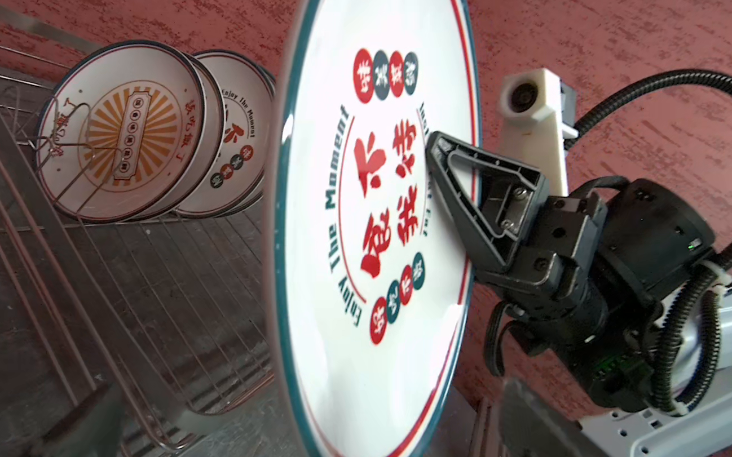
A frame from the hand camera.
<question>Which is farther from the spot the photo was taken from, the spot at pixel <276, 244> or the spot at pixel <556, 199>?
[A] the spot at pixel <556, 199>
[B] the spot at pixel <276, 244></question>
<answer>A</answer>
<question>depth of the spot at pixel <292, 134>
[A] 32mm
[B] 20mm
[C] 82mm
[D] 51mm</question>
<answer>C</answer>
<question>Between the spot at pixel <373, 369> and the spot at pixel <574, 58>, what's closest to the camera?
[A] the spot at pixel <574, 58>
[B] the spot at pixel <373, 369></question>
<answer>B</answer>
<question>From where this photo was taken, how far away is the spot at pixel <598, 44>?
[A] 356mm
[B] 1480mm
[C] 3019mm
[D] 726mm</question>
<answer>D</answer>
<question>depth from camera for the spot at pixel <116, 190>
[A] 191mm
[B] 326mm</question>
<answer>B</answer>
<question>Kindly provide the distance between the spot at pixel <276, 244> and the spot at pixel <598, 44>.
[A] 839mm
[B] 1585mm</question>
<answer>A</answer>
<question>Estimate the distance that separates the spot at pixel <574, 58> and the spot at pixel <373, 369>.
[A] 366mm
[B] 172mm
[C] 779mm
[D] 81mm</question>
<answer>C</answer>
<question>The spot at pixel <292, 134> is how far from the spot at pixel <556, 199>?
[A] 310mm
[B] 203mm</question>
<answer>B</answer>
